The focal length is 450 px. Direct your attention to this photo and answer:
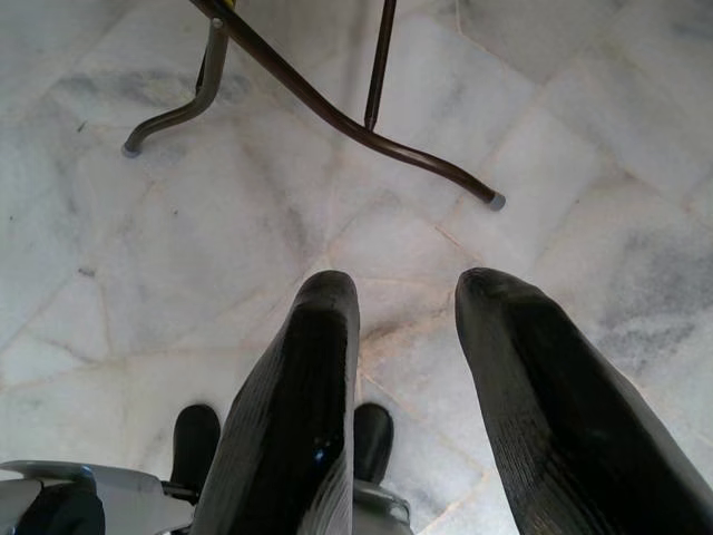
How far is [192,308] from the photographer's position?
0.711 m

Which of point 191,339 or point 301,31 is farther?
point 301,31

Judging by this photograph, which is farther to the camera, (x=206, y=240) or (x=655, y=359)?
(x=206, y=240)

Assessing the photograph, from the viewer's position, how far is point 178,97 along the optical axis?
81.5 cm

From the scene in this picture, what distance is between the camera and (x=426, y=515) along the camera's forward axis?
2.017 feet

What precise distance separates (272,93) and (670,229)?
26.50 inches

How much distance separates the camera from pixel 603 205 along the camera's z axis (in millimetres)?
684

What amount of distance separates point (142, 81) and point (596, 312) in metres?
0.877

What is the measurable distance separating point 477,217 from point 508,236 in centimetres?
5.5

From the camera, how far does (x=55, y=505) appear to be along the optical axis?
0.309 m

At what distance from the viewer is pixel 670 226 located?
66.6cm

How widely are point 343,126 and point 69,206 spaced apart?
53.7cm

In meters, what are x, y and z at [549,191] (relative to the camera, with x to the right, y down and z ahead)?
(0.302, -0.115, 0.695)

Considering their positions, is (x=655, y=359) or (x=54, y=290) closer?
(x=655, y=359)

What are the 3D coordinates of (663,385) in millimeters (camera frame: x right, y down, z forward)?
(427, 166, 620)

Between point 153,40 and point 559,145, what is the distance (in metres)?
0.769

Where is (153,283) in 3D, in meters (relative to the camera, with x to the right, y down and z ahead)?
(-0.328, 0.030, 0.729)

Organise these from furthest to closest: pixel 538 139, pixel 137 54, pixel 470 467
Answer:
pixel 137 54, pixel 538 139, pixel 470 467

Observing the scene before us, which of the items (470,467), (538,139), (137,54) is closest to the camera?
(470,467)

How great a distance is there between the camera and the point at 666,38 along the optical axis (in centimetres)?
76.9

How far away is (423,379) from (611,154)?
457 mm

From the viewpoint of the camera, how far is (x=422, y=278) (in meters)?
0.686

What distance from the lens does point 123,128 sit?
0.815 m
